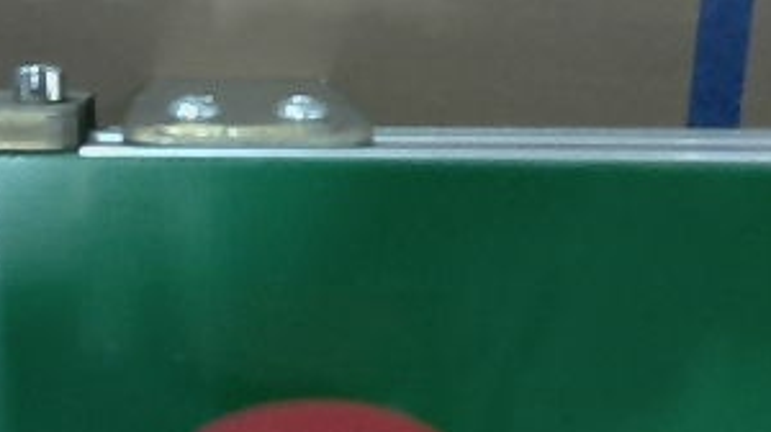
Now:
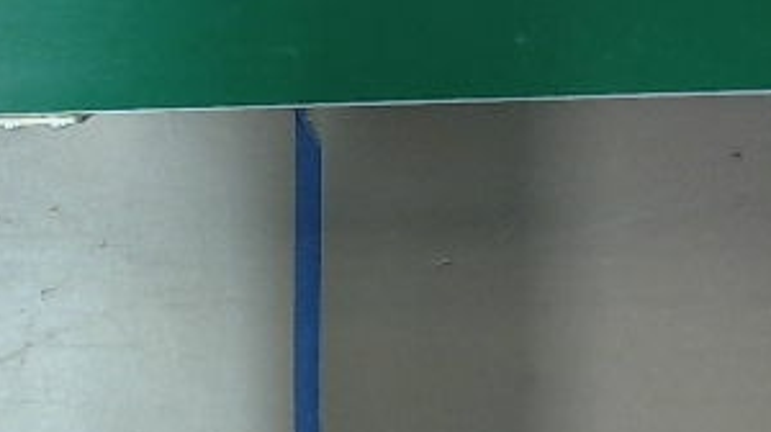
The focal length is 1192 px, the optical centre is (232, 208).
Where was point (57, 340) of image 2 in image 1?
out of view
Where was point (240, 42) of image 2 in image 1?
out of view
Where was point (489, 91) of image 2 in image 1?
out of view
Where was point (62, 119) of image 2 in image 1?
out of view
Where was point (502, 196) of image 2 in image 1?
out of view
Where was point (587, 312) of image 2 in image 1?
out of view
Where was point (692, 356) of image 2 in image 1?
out of view
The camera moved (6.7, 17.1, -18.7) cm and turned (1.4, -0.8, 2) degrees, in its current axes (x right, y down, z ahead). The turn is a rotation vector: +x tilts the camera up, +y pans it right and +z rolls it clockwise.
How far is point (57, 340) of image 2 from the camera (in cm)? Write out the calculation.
Match in image 1: out of view, so can't triangulate
Depth by eye ≈ 46.0 cm
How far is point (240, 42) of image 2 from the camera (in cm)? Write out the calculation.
Match in image 1: out of view, so can't triangulate
Depth by eye ≈ 37.2 cm
